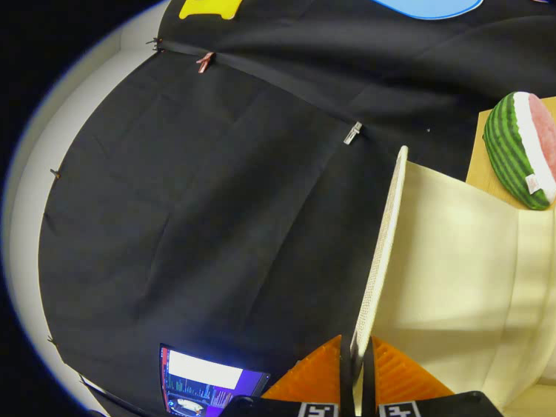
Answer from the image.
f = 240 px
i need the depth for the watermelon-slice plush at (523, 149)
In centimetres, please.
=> approx. 24.1 centimetres
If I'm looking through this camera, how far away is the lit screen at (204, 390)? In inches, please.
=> approx. 21.2 inches
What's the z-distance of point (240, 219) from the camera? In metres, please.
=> approx. 0.804 metres
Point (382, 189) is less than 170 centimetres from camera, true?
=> yes
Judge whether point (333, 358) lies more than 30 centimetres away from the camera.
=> no
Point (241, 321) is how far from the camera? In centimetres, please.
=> approx. 74.6 centimetres
